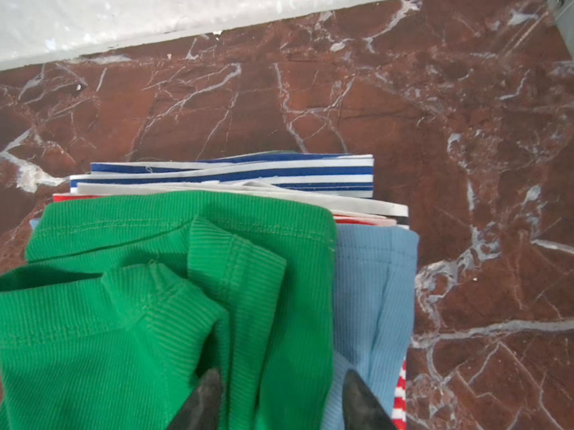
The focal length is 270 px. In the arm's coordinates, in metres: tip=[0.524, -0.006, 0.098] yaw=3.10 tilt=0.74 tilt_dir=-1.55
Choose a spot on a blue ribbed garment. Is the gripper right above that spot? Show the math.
Blue ribbed garment: at (376, 255)
Spot straight below the gripper: (281, 371)
Gap right in the picture ≈ 0.046 m
Gap up in the picture ≈ 0.047 m
Picture right, in the arm's axes = (cos(yaw), sin(yaw)) = (cos(3.10), sin(3.10)) = (-0.999, 0.042)
Picture up, in the arm's axes = (-sin(yaw), cos(yaw)) = (-0.042, -0.999)
Move = gap right × picture right + gap up × picture up = 0.046 × (-0.999, 0.042) + 0.047 × (-0.042, -0.999) = (-0.048, -0.045) m
Target = tip + move = (0.524, -0.006) + (-0.048, -0.045) = (0.476, -0.051) m
Length of the move = √((-0.048)² + (-0.045)²) = 0.066 m
Lined up (within 0.02 m)? 0.066 ≥ 0.02, so no
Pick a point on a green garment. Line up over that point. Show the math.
Green garment: at (144, 293)
Spot straight below the gripper: (281, 371)
Gap right in the picture ≈ -0.056 m
Gap up in the picture ≈ 0.028 m
Picture right, in the arm's axes = (cos(yaw), sin(yaw)) = (cos(3.10), sin(3.10)) = (-0.999, 0.042)
Picture up, in the arm's axes = (-sin(yaw), cos(yaw)) = (-0.042, -0.999)
Move = gap right × picture right + gap up × picture up = -0.056 × (-0.999, 0.042) + 0.028 × (-0.042, -0.999) = (0.055, -0.030) m
Target = tip + move = (0.524, -0.006) + (0.055, -0.030) = (0.579, -0.036) m
Length of the move = √(0.055² + (-0.030)²) = 0.063 m
Lined up already (within 0.02 m)? 0.063 ≥ 0.02, so no
